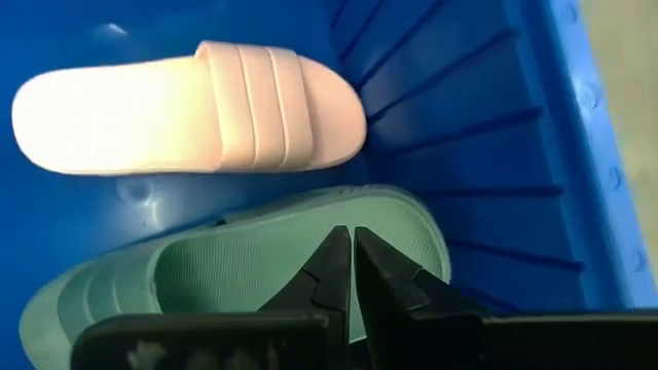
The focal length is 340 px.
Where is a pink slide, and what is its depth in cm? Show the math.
Position in the image: (241, 108)
Opposite edges: (188, 57), (189, 171)
Apparent size = √((189 − 188)² + (171 − 57)²) = 114 px
Actual size ≈ 8.3 cm
Distance = focal length × actual size / apparent size = 340 × 8.3 / 114 = 24.8 cm
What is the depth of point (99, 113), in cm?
23.2
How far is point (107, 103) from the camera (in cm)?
23.3
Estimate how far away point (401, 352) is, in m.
0.06
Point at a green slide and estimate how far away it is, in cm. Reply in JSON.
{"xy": [216, 268], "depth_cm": 17.5}
